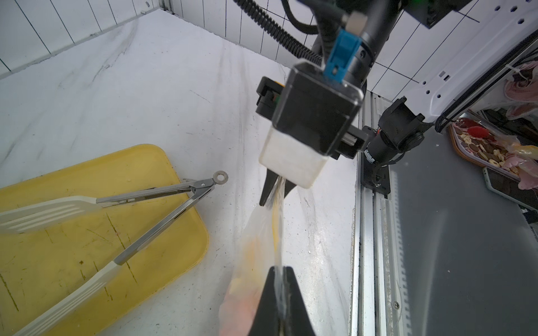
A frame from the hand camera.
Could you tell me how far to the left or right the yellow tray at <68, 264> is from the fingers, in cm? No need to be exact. left 26
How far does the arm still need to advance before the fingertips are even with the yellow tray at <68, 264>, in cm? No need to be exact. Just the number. 9
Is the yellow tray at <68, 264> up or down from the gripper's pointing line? down
